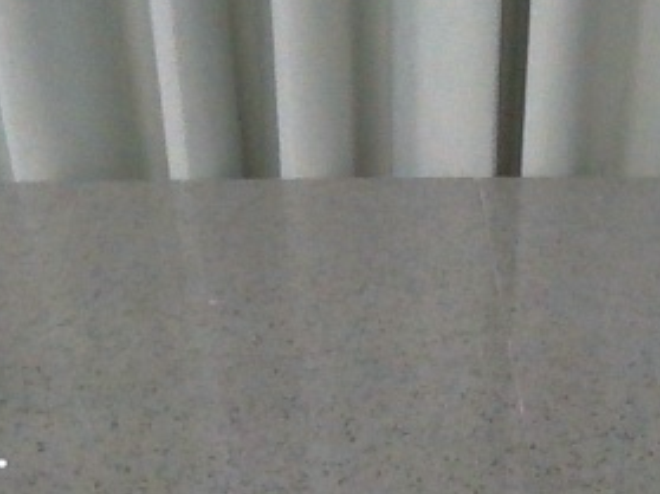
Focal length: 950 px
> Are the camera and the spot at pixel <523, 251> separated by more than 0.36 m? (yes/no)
yes
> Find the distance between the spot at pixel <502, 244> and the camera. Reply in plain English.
The z-distance from the camera to the spot at pixel <502, 244> is 57.6 cm.
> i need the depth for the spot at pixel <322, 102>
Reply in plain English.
The spot at pixel <322, 102> has a depth from the camera of 69.6 cm.
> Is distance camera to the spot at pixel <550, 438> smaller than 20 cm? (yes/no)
no
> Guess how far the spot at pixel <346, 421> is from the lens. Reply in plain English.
The z-distance from the camera to the spot at pixel <346, 421> is 40.2 cm.
